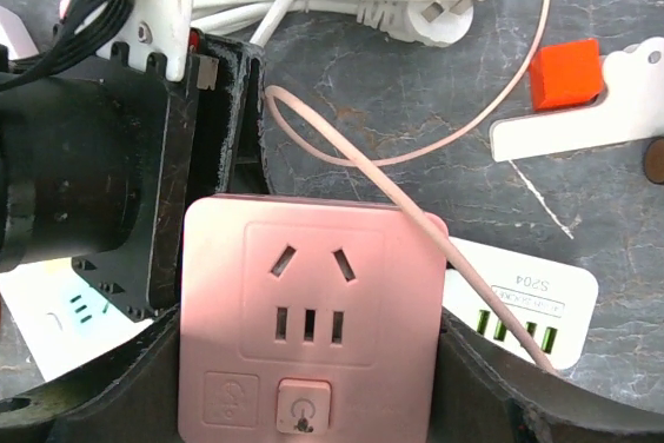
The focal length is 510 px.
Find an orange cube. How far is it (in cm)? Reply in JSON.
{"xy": [564, 70], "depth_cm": 23.8}
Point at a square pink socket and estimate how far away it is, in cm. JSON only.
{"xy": [314, 273], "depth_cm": 11.3}
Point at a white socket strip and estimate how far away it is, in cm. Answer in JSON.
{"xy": [546, 290], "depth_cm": 23.6}
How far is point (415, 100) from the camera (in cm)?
27.5
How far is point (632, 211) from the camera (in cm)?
25.7
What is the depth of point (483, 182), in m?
0.270
